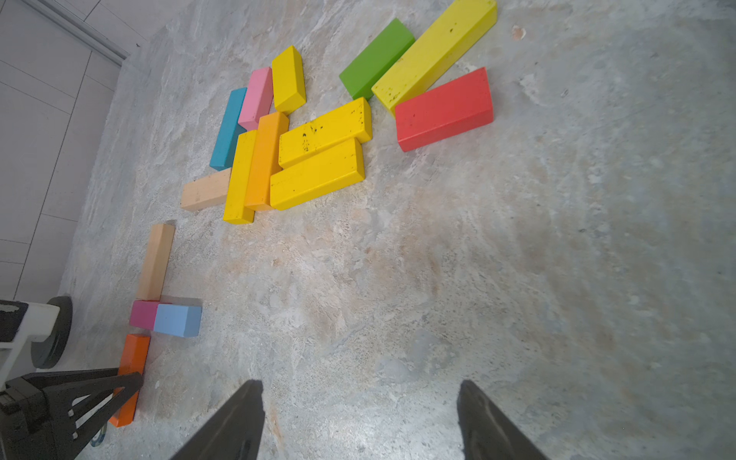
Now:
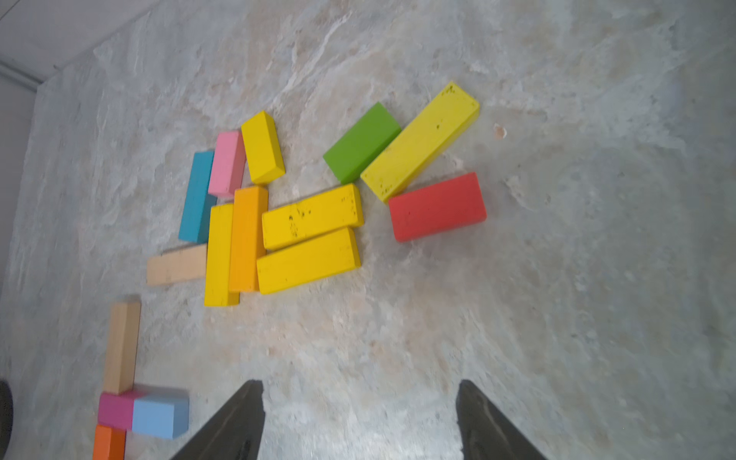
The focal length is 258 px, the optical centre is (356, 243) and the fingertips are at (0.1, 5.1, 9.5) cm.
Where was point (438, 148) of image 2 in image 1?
[450, 52]
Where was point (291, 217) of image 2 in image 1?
[304, 134]
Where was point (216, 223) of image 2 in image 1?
[240, 148]
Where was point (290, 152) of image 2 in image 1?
[313, 83]
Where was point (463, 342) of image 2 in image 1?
[458, 244]
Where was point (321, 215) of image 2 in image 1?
[331, 129]
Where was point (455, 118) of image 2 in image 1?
[470, 19]
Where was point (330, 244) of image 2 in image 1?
[336, 154]
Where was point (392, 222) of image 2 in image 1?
[396, 127]
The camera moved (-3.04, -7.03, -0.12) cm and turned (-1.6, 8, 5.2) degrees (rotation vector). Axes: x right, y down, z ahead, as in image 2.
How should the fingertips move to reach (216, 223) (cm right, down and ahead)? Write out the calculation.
In image 1: (240, 148)
Lens distortion: small, but non-square pixels can throw off triangulation
Estimated depth: about 25.2 cm
Right of the camera: about -13.7 cm
Down from the camera: about -1.8 cm
From the fingertips = (right, down, depth) - fingertips = (-13.7, -1.8, 25.2) - (0.1, 5.1, 9.5) = (-13.8, -6.9, 15.7) cm
If I closed now, would that point be between the fingertips? no
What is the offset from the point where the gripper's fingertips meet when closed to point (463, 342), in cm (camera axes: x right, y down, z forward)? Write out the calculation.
In image 1: (458, 244)
Lens distortion: small
With the camera's turn undone = (458, 244) rotated by (1.6, -8, -5.2) degrees = (418, 230)
Shift in y = 230 - 342 = -112 px
Pixels from centre = 230 - 243 = -13 px
Depth = (focal length * move down - pixels from centre * move ahead) / shift = (258 * (-7.03) - (-13) * (-0.12)) / (-112) = (-1813.74 - 1.56) / (-112) = -1815.3 / (-112) = 16.2 cm
Right of the camera: about 6.7 cm
Down from the camera: about 5.8 cm
From the fingertips = (right, down, depth) - fingertips = (6.7, 5.8, 16.2) - (0.1, 5.1, 9.5) = (6.6, 0.7, 6.7) cm
If I closed now, would that point be between the fingertips? no
